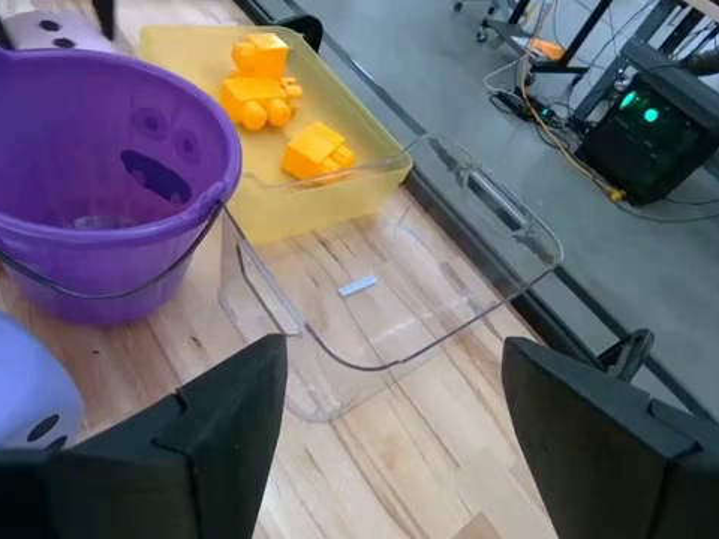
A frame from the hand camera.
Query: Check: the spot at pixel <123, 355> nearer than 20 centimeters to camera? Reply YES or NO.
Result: NO
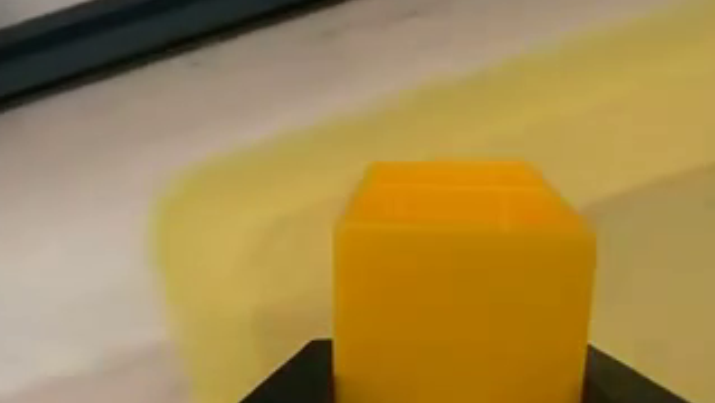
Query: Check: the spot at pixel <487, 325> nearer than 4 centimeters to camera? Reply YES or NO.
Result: NO
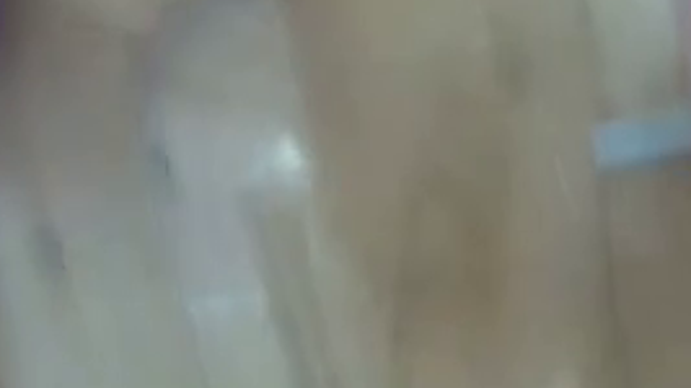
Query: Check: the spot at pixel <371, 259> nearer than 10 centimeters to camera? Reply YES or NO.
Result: NO
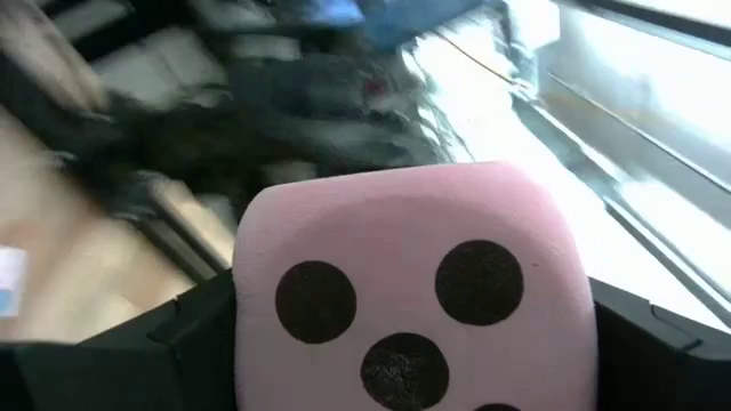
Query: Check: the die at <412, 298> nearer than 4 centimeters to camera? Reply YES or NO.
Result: NO
